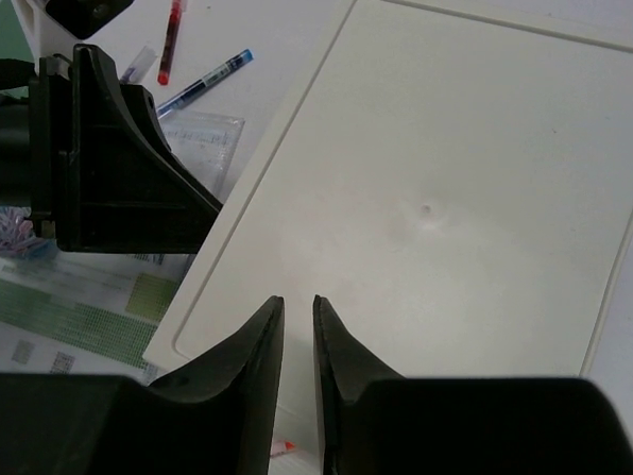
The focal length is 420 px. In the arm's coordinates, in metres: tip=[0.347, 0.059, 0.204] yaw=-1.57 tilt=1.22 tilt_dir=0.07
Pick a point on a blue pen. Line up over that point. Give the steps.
Blue pen: at (191, 92)
Going straight down, the gripper lands at: (314, 323)
Offset right in the image ≈ -0.155 m
Offset up in the image ≈ 0.265 m
Image right, in the arm's axes = (cos(yaw), sin(yaw)) = (cos(-1.57), sin(-1.57)) = (0.001, -1.000)
Image up, in the arm's axes = (-sin(yaw), cos(yaw)) = (1.000, 0.001)
Move = offset right · image right + offset up · image up = -0.155 · (0.001, -1.000) + 0.265 · (1.000, 0.001) = (0.265, 0.155) m
Goal = tip + move = (0.347, 0.059) + (0.265, 0.155) = (0.612, 0.214) m
Distance to move = √(0.265² + 0.155²) = 0.307 m
Lined up before the move (within 0.02 m)? 0.307 ≥ 0.02, so no
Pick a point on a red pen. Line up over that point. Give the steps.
Red pen: at (174, 31)
Going straight down, the gripper lands at: (314, 323)
Offset right in the image ≈ -0.186 m
Offset up in the image ≈ 0.353 m
Image right, in the arm's axes = (cos(yaw), sin(yaw)) = (cos(-1.57), sin(-1.57)) = (0.001, -1.000)
Image up, in the arm's axes = (-sin(yaw), cos(yaw)) = (1.000, 0.001)
Move = offset right · image right + offset up · image up = -0.186 · (0.001, -1.000) + 0.353 · (1.000, 0.001) = (0.353, 0.186) m
Goal = tip + move = (0.347, 0.059) + (0.353, 0.186) = (0.700, 0.245) m
Distance to move = √(0.353² + 0.186²) = 0.399 m
Lined up before the move (within 0.02 m)? 0.399 ≥ 0.02, so no
